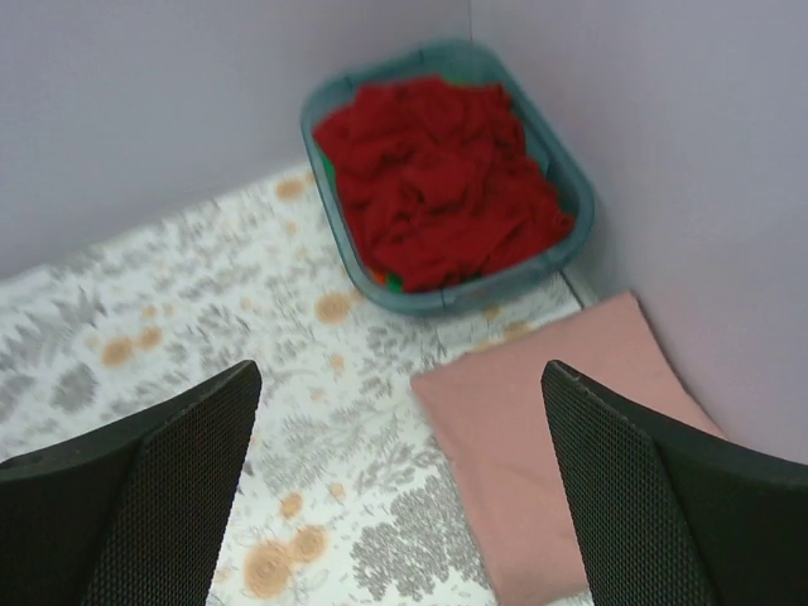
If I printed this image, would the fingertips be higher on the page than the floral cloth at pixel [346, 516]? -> Yes
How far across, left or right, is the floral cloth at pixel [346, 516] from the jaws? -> Left by 51 mm
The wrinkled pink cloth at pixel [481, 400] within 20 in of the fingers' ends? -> Yes
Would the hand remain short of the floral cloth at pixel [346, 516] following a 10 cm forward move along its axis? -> No
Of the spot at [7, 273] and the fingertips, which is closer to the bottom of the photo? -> The fingertips
